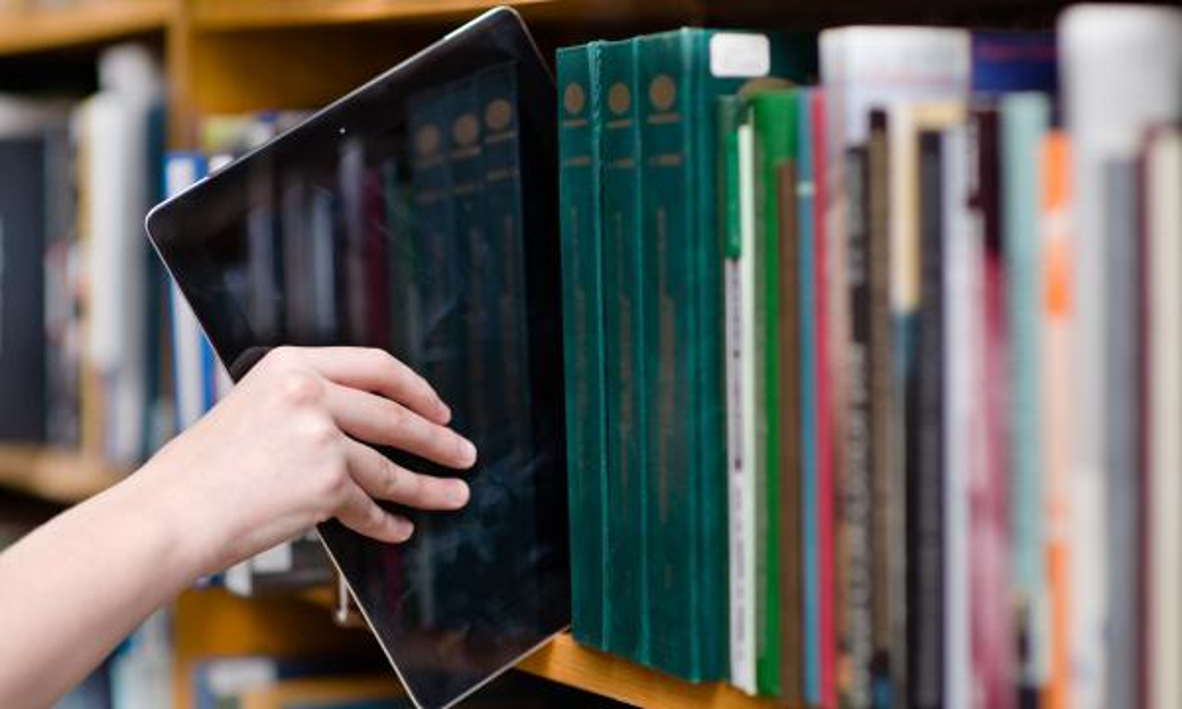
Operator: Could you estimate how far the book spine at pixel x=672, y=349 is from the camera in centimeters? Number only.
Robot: 107.8
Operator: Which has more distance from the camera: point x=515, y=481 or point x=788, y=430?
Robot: point x=515, y=481
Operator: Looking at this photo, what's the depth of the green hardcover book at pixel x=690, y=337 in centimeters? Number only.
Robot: 106.6
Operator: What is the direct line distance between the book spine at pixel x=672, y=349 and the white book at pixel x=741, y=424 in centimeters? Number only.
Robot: 4.6
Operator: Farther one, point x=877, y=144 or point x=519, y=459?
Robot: point x=519, y=459
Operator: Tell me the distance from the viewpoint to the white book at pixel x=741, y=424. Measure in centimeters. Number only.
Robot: 105.8
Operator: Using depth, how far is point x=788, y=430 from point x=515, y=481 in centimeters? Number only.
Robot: 20.5
